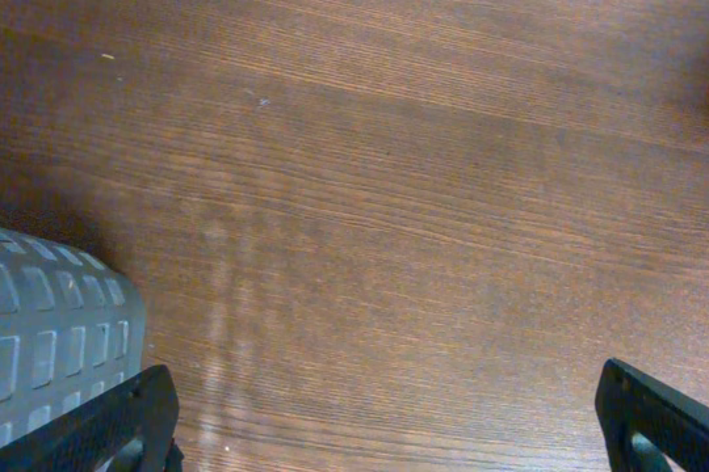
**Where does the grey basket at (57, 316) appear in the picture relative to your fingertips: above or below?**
Above

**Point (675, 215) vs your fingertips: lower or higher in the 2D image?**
Higher

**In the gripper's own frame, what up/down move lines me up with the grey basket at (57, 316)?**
Down: 5.3 centimeters

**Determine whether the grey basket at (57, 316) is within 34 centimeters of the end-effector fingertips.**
Yes

